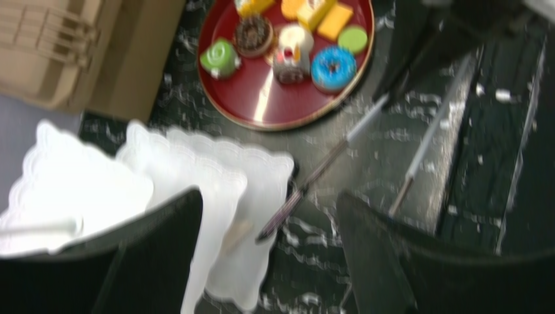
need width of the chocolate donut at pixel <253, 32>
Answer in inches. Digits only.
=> 2.6
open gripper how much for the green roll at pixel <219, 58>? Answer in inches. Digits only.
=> 2.3
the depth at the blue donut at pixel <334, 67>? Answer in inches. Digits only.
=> 17.2
